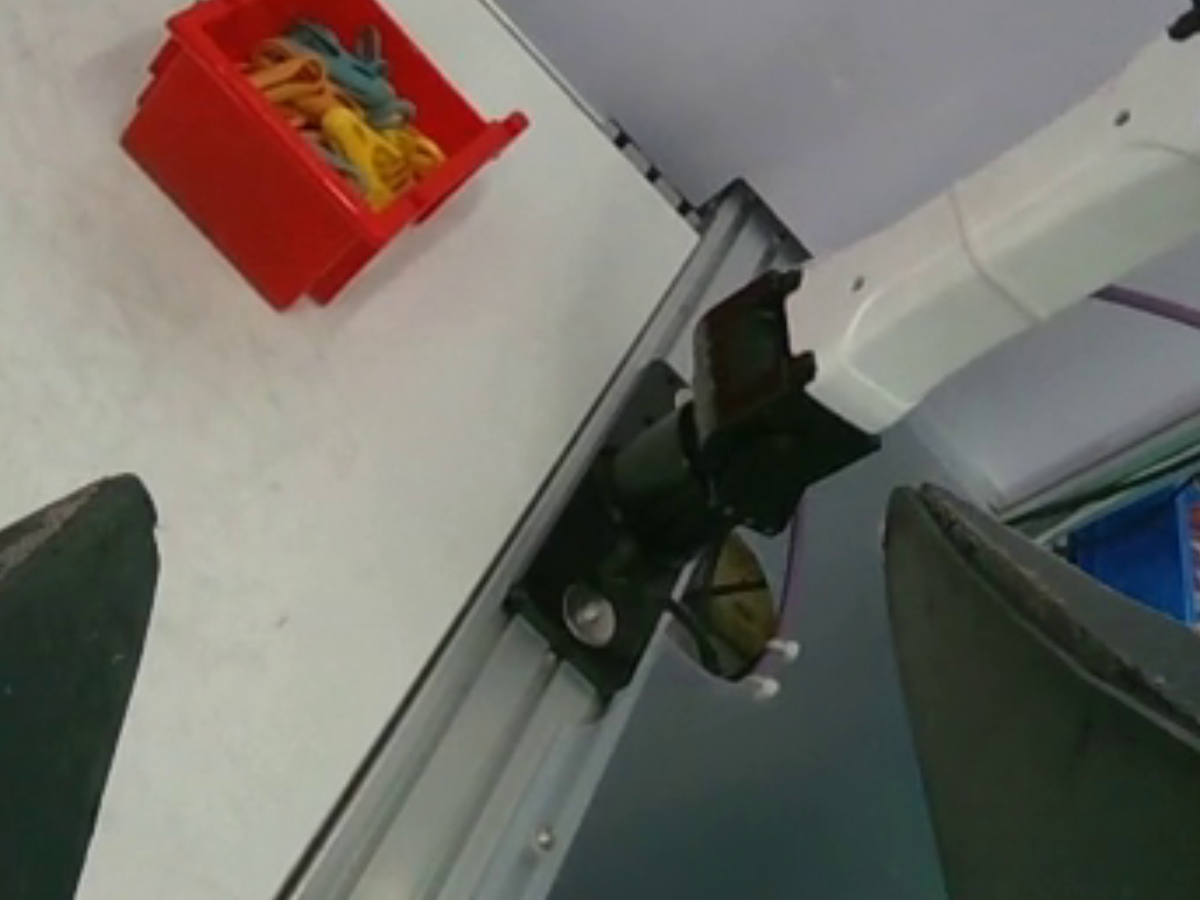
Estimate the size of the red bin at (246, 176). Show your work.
Real span ≈ 12.0 cm
Opposite edges: (204, 0), (408, 226)
Span in pixels = √((408 − 204)² + (226 − 0)²) = 304 px
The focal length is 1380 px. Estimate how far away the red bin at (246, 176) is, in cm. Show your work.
Depth = focal length × real span / span in pixels = 1380 × 12.0 / 304 = 54.5 cm
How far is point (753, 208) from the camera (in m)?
0.904
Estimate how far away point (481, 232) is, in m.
0.712
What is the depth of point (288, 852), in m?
0.471
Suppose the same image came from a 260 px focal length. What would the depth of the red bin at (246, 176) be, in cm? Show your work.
Depth = focal length × real span / span in pixels = 260 × 12.0 / 304 = 10.3 cm
